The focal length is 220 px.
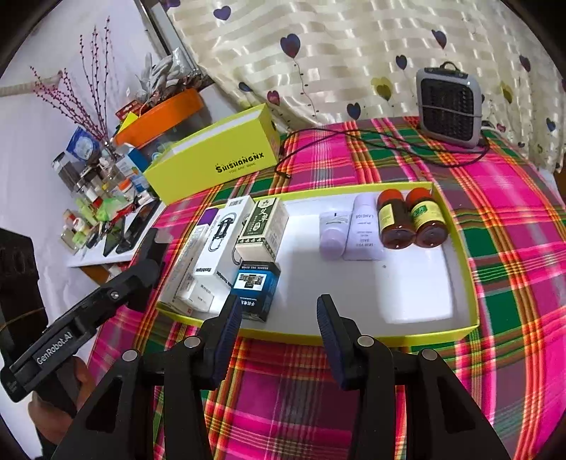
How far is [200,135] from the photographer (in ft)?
1.500

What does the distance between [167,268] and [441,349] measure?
338 mm

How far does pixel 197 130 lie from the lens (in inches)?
23.41

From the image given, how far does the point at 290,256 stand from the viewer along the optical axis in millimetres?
222

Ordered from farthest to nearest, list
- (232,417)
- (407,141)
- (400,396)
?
(407,141), (232,417), (400,396)

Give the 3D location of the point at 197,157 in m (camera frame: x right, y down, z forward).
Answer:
(-0.155, -0.156, 0.359)

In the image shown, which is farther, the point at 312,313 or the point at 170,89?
the point at 170,89

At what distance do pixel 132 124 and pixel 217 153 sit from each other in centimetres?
35.5

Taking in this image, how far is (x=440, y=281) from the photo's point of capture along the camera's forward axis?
0.147 meters

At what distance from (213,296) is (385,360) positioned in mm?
183

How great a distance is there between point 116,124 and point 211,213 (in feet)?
2.131

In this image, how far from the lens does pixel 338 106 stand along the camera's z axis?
45.3 centimetres

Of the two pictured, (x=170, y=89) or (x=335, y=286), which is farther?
(x=170, y=89)

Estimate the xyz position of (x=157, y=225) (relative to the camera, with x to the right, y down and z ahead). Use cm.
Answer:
(-25.3, -3.6, 39.3)

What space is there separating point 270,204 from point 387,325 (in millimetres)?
167

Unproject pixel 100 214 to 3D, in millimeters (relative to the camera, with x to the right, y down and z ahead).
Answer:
(-625, -99, 556)

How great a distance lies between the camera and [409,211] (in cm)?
17.7

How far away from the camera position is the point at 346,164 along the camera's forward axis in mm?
308

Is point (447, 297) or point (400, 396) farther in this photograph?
point (447, 297)

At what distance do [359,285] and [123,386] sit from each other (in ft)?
0.575

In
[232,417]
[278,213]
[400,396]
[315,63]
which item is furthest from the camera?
[315,63]

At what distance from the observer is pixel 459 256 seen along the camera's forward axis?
13.1 centimetres

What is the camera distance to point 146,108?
0.413 meters
